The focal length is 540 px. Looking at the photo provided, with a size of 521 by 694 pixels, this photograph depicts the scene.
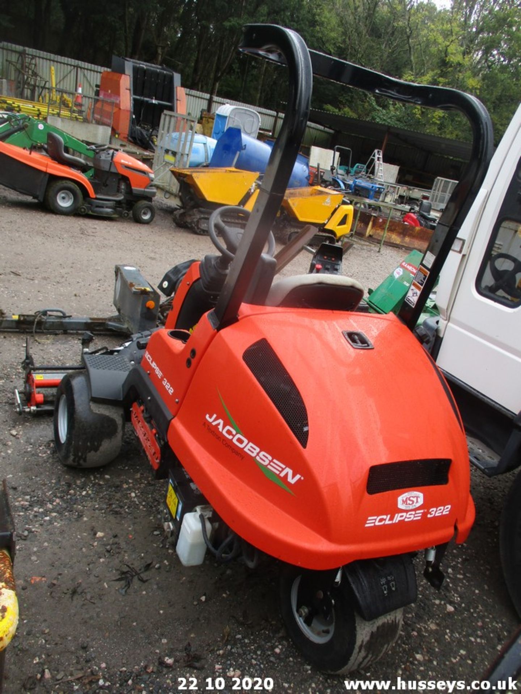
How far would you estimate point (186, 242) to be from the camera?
29.3ft

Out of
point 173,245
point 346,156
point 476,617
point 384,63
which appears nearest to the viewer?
point 476,617

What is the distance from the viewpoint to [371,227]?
43.2 ft

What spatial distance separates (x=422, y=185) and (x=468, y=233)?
2672cm

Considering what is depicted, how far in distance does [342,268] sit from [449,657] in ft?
25.2

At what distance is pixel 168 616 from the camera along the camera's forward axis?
2252mm

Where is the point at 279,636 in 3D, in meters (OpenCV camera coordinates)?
(0.08, 1.21, 2.25)

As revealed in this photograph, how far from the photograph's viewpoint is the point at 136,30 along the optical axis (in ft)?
88.3

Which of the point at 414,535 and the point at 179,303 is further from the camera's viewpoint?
the point at 179,303

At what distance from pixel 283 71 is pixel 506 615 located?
1038 inches

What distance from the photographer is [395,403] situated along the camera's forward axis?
1883mm

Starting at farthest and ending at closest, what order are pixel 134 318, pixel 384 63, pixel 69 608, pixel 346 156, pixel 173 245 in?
pixel 384 63, pixel 346 156, pixel 173 245, pixel 134 318, pixel 69 608

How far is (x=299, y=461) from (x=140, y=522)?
135cm

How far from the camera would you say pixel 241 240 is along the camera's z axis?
2004 millimetres

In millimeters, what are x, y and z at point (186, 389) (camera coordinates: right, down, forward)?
(-296, 169, 2172)

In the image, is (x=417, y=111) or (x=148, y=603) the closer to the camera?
(x=148, y=603)

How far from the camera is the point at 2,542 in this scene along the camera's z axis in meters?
1.23

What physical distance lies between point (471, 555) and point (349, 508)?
1831mm

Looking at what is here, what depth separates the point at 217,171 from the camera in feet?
29.5

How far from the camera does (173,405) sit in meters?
2.25

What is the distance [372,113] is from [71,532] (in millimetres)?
32549

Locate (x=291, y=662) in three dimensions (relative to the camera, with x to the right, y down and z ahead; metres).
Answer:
(0.12, 1.26, 2.16)

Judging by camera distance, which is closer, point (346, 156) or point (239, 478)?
point (239, 478)
